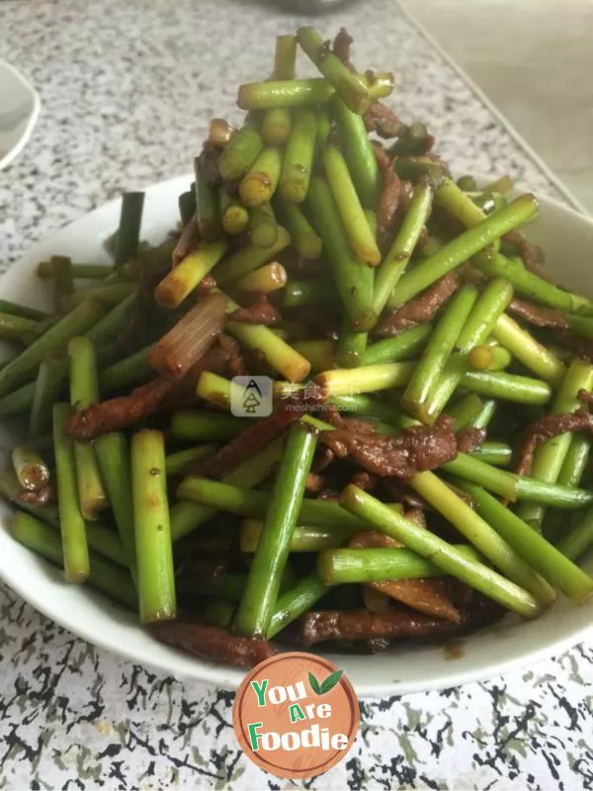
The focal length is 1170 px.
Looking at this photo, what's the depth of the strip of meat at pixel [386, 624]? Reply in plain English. Approximately 32 cm.
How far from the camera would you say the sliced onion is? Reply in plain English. Close to 33 cm.
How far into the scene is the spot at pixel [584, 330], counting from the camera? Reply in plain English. The camera is 38 cm from the spot at pixel [584, 330].
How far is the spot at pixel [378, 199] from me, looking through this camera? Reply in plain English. Roughly 36 cm.
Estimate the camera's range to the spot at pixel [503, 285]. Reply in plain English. The camera is 36 cm from the spot at pixel [503, 285].
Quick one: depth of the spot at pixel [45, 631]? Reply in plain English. 35 cm from the camera.
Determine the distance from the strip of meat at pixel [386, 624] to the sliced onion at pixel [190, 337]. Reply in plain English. The distance is about 10 cm.
